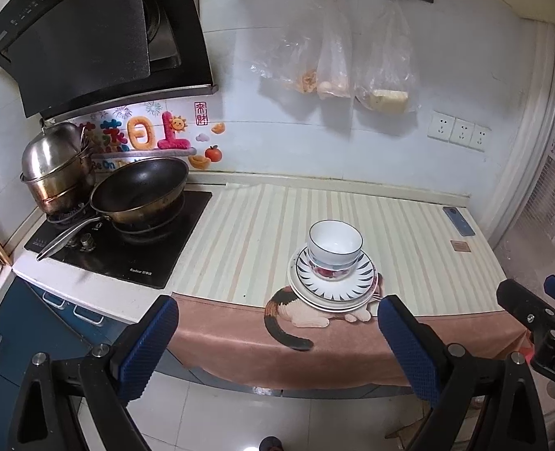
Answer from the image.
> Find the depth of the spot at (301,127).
726 millimetres
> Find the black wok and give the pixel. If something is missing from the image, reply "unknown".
(139,196)
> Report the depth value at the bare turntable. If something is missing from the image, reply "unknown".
unknown
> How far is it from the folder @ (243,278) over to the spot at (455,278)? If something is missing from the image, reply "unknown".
unknown
